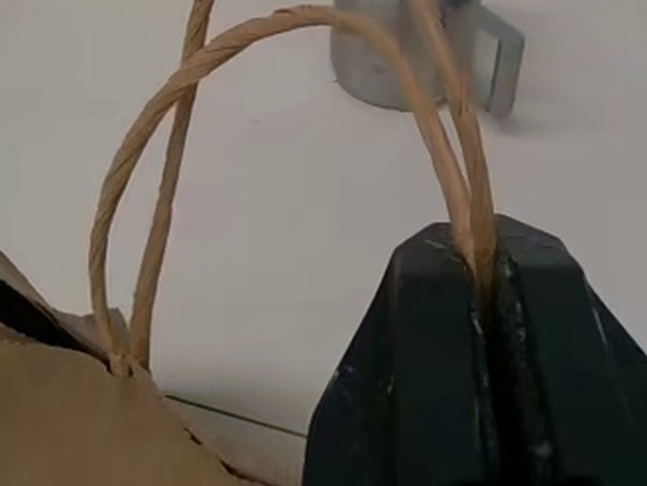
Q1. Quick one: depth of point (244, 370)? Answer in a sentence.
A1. The estimated depth of point (244, 370) from the camera is 30.4 centimeters.

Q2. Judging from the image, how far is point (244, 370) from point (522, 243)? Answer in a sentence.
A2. Measured in 3D, the distance from point (244, 370) to point (522, 243) is 23.4 centimeters.

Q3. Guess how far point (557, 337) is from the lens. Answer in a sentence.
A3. Point (557, 337) is at a depth of 6.8 centimeters.

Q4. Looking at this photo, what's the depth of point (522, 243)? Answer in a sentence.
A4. Along the camera's viewing axis, point (522, 243) is 8.1 centimeters out.

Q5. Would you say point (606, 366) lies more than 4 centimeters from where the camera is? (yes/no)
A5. yes

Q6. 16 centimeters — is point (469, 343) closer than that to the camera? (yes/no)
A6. yes

